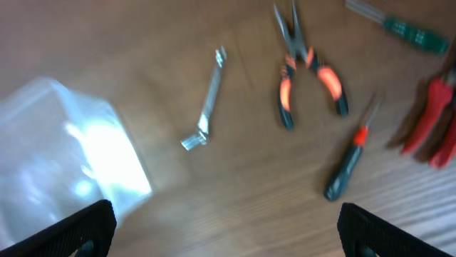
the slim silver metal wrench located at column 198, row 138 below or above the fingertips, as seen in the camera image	above
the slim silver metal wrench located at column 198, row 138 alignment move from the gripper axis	4.0 centimetres to the left, 7.9 centimetres down
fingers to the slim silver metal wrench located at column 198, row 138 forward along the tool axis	21.8 centimetres
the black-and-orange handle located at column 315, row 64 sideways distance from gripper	11.3 centimetres to the right
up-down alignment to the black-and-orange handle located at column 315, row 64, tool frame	2.2 centimetres up
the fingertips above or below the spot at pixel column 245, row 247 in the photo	above
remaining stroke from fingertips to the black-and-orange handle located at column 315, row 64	22.9 centimetres
